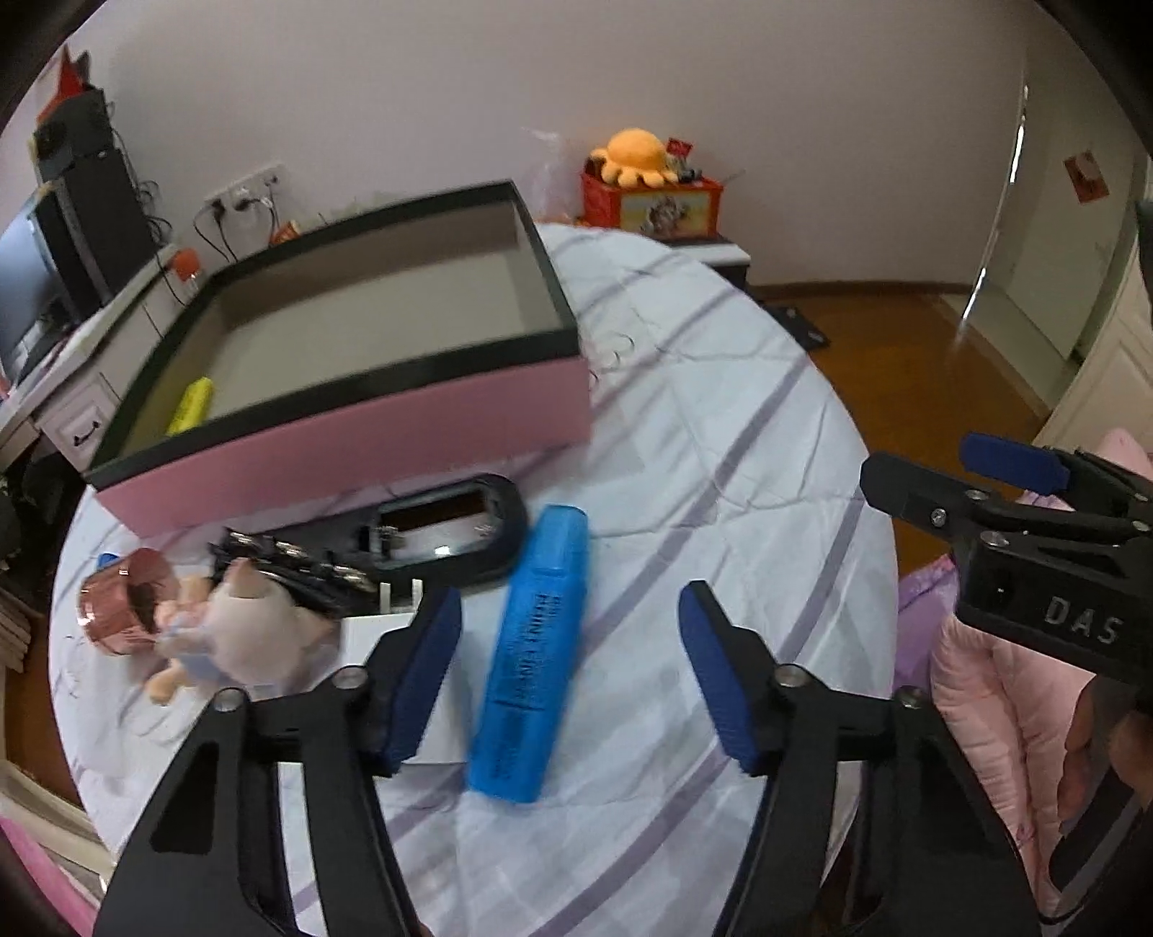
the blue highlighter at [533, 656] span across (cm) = 2.6
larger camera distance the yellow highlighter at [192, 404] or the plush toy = yellow highlighter
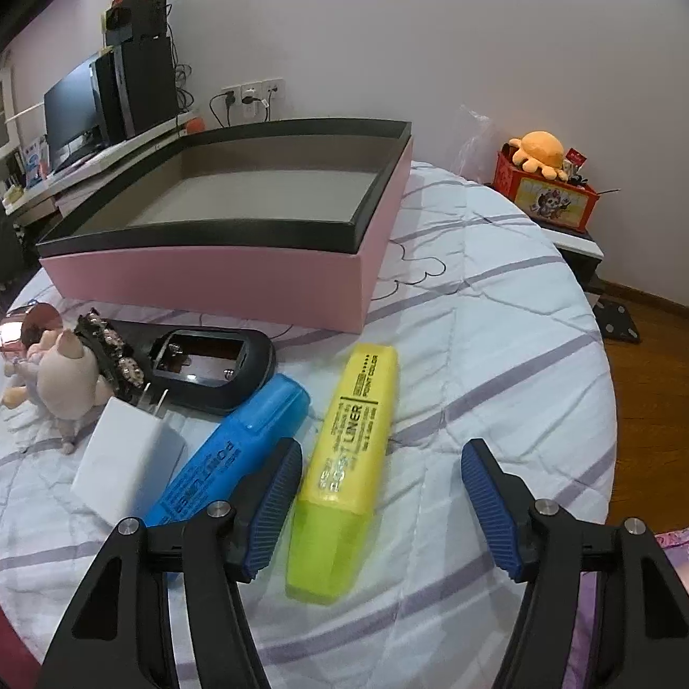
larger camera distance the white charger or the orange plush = orange plush
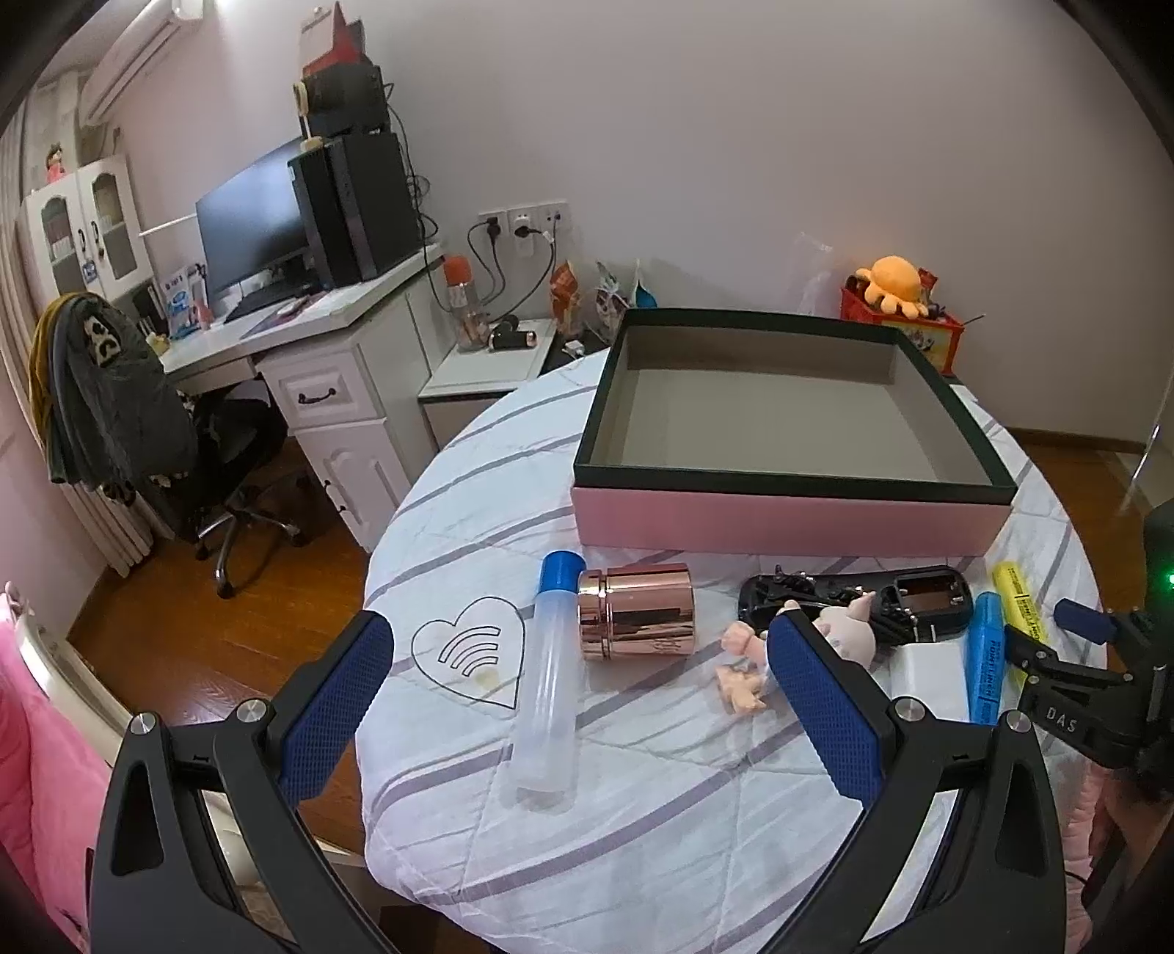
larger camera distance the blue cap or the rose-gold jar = blue cap
